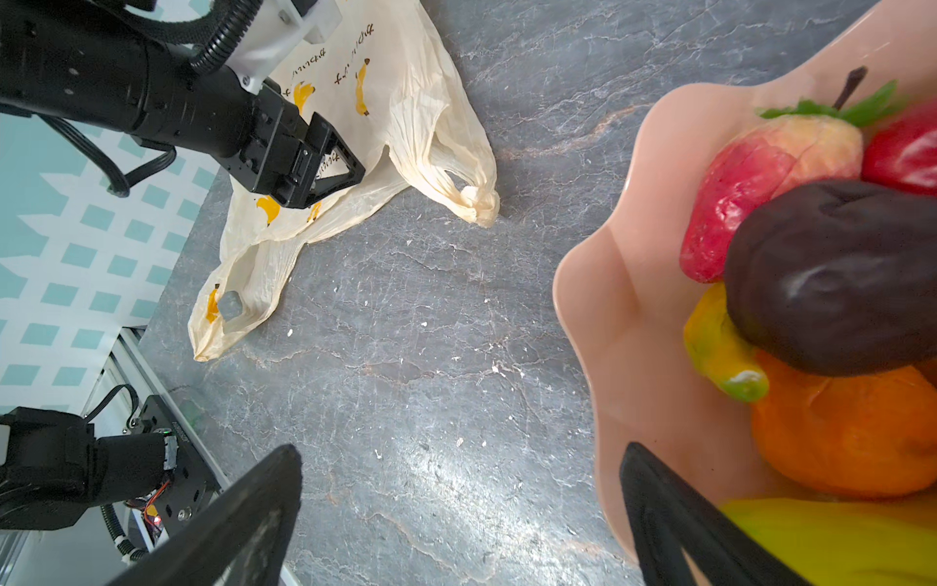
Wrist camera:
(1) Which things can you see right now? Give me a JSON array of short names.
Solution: ["pink wavy-edged bowl", "red and yellow fruit with green leaves", "shiny red item", "dark purple-brown item", "small yellow item with a green tip", "round orange item", "large yellow item", "cream plastic bag", "black robot arm parts", "grey marbled surface", "white and teal patterned surface", "gripper fingers"]
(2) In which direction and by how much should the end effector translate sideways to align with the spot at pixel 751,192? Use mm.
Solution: right by 120
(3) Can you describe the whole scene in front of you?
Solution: I'm looking down at a grey marbled surface, with a pink wavy-edged bowl of colourful, fruit- and vegetable-like items on the right. A crumpled cream plastic bag lies at the upper left, with a black robot arm over it and more robot hardware at the lower left. My two dark gripper fingers show at the bottom, and a white and teal patterned surface is at the left edge.
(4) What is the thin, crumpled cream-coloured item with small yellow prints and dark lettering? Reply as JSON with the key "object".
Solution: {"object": "plastic bag"}
